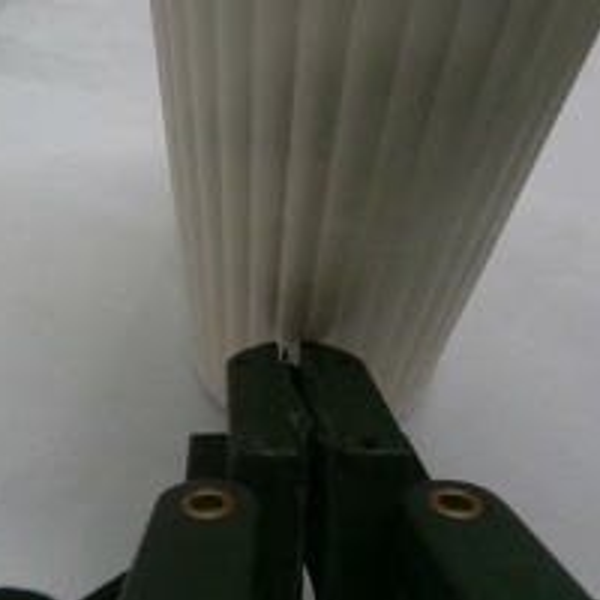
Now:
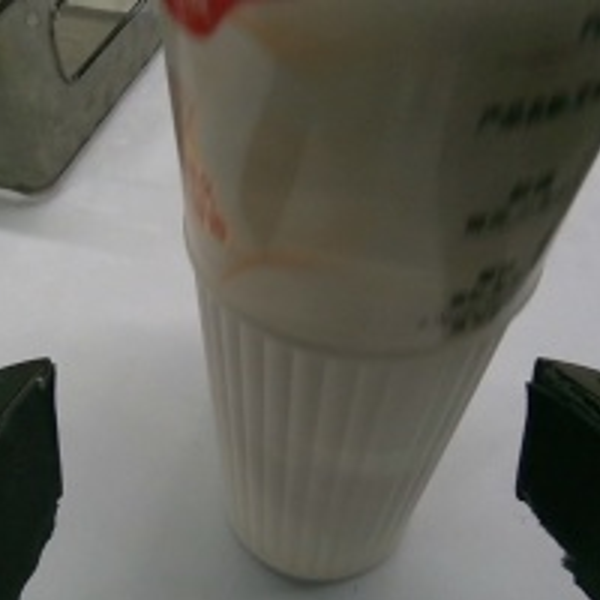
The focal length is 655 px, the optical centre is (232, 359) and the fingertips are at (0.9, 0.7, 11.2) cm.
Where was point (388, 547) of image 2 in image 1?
[417, 396]
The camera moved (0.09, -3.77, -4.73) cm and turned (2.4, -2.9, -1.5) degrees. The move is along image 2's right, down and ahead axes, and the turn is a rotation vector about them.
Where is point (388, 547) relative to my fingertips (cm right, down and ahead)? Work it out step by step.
Match in image 1: (417, 396)
Lens distortion: small
With the camera's turn undone = (417, 396) rotated by (-2.4, 2.9, 1.5) degrees = (453, 430)
Parallax in y = 430 − 547 = -117 px
Pixels from centre = 430 − 359 = 71 px
Depth = (focal length × move down − pixels from centre × move ahead) / parallax = (655 × (-3.77) − 71 × (-4.73)) / (-117) = (-2469.35 − (-335.83)) / (-117) = -2133.52 / (-117) = 18.2 cm
Right of the camera = (x − centre x) × depth / focal length = (388 − 232) × 18.2 / 655 = 4.3 cm
Down from the camera = (y − centre y) × depth / focal length = (547 − 359) × 18.2 / 655 = 5.2 cm
From the fingertips = (right, down, depth) − fingertips = (4.3, 5.2, 18.2) − (0.9, 0.7, 11.2) = (3.4, 4.5, 7.0) cm
If I closed now, would that point be between the fingertips? no
